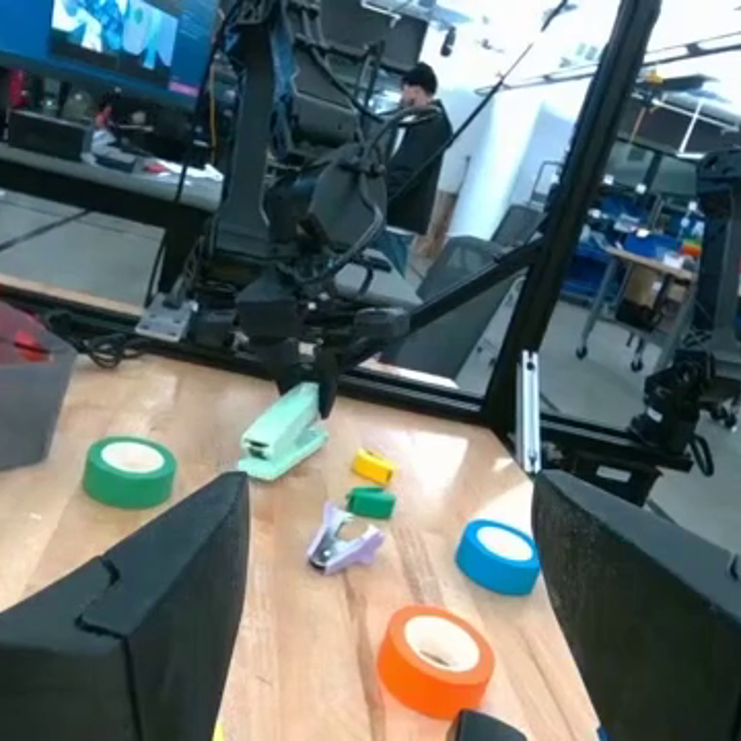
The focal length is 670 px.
From this photo, how wide is the green tape at (130, 464)? I need it in centimetres. Round it. Tell me briefly.
I'd estimate 6 centimetres.
